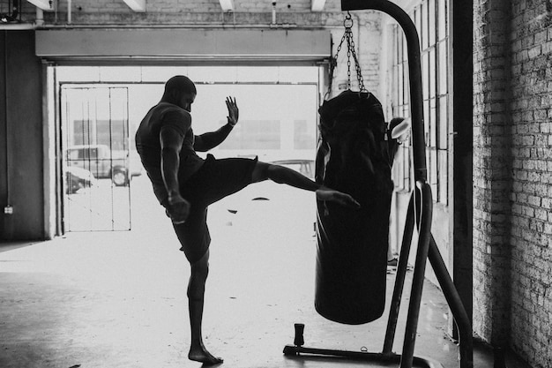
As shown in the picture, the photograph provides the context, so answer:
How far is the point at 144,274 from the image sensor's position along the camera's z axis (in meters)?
6.79

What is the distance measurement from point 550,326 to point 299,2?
621 centimetres

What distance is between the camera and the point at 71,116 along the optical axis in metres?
20.9

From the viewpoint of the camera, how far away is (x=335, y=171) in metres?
3.40

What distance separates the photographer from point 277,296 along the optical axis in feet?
18.9

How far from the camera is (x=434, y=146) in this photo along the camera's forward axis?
20.7ft

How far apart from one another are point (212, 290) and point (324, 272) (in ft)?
9.25

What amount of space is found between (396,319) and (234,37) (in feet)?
18.6

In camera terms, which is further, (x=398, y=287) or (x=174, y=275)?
(x=174, y=275)

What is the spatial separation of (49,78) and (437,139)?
5608mm

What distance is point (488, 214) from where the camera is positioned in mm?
4168

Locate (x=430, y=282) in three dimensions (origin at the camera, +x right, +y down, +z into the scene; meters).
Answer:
(1.50, 0.96, 6.34)

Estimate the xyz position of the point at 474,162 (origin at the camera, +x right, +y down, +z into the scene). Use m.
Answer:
(1.32, -0.14, 4.34)

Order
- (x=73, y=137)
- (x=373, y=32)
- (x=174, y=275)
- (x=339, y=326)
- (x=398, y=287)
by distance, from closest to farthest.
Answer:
(x=398, y=287)
(x=339, y=326)
(x=174, y=275)
(x=373, y=32)
(x=73, y=137)

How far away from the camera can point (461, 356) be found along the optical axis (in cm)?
334

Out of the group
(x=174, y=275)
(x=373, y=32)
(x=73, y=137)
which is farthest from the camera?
(x=73, y=137)

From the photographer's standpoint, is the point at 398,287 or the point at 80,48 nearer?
the point at 398,287

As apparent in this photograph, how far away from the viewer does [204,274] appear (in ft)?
13.1

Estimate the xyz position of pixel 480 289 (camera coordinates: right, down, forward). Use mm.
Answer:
(1355, 702, 4328)

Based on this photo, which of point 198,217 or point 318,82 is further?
point 318,82

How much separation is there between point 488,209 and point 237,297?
249 cm

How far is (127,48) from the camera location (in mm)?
8688

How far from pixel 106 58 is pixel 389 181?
6.43m
